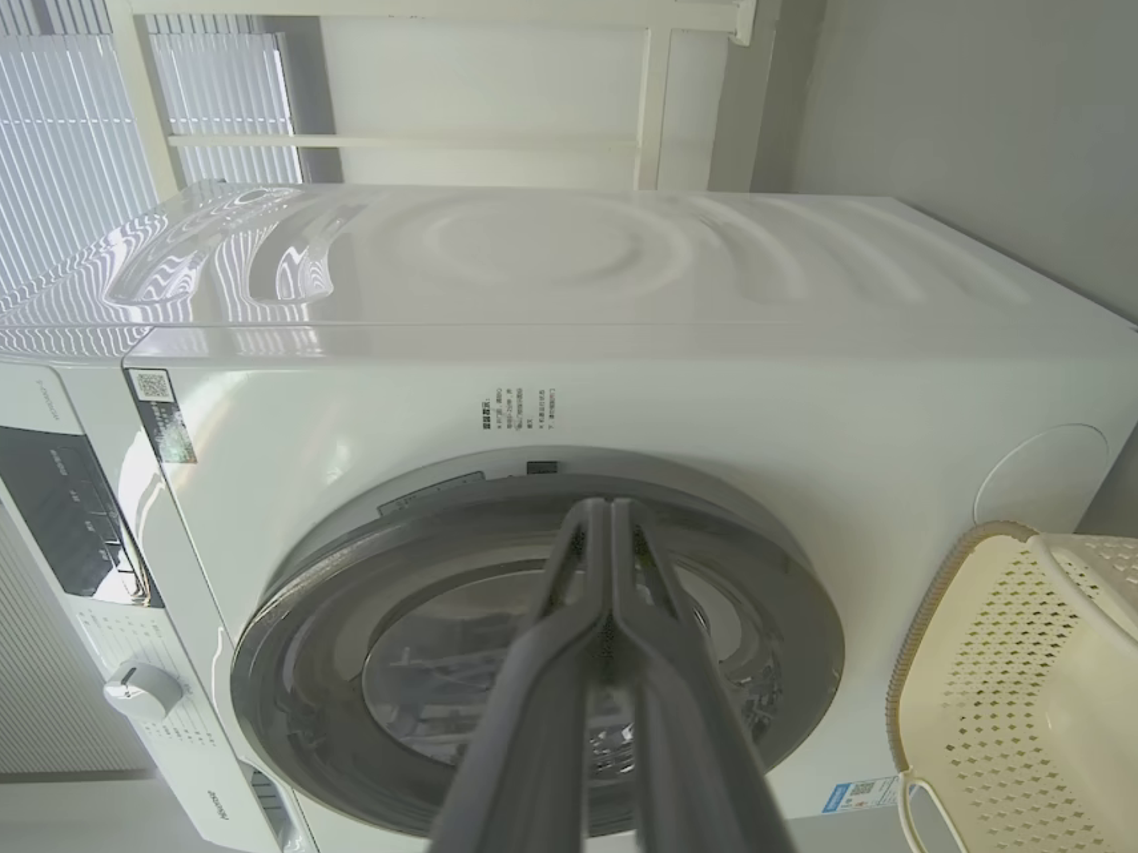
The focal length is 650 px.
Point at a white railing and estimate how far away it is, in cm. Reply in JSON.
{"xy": [654, 12], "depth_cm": 116.4}
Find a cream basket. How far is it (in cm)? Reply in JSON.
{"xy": [1116, 715], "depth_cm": 53.8}
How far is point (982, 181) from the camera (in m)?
0.689
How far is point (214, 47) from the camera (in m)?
1.173
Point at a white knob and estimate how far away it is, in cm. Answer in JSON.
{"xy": [140, 691], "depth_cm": 57.8}
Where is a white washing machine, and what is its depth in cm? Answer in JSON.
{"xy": [300, 405], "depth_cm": 41.2}
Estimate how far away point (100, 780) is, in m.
2.291
